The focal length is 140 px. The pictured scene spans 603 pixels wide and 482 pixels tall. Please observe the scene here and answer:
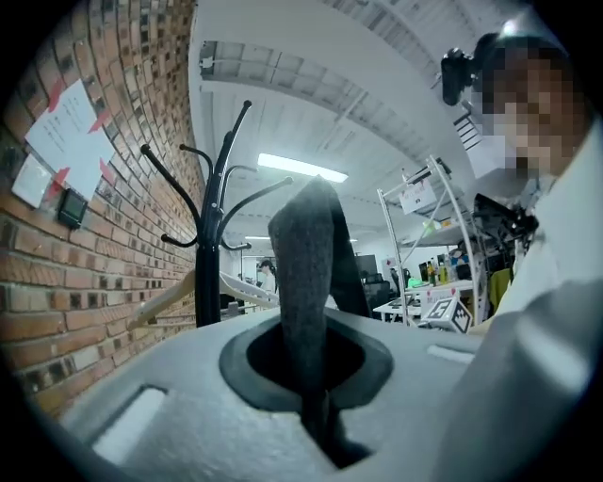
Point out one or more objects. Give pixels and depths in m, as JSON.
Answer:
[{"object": "strap", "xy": [307, 254], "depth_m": 0.078}]

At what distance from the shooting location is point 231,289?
1.144 ft

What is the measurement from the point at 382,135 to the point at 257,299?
2.20 meters

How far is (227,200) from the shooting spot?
2.79 meters

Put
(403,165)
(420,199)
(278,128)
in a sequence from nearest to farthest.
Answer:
1. (420,199)
2. (278,128)
3. (403,165)

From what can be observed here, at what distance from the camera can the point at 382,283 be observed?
2178mm

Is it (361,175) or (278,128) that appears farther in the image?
(361,175)

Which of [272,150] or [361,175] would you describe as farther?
[361,175]

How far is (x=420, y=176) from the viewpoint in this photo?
920mm

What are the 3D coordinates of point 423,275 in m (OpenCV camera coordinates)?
(1.195, 0.352, 1.126)

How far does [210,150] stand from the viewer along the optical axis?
4.768 feet

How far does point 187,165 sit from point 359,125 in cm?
173.6

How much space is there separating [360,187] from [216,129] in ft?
8.91

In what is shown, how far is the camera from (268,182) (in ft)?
7.95

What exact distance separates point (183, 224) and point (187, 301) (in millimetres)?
715

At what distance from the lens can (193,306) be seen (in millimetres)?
1212

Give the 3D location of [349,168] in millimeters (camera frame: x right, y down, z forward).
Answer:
(798, -1216, 2194)

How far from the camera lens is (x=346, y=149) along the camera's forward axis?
180.0 centimetres
